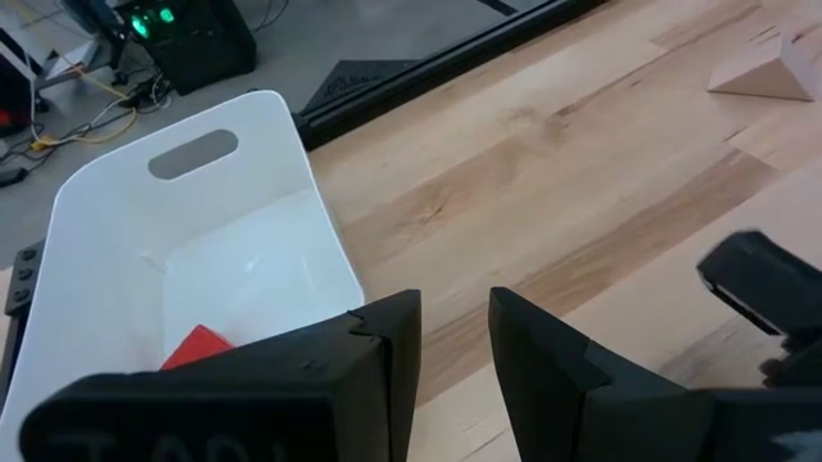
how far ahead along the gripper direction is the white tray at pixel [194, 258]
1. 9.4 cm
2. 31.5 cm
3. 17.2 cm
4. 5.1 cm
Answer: 3
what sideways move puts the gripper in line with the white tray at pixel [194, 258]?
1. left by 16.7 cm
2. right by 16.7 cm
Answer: 1
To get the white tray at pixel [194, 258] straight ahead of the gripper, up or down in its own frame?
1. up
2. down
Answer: 2
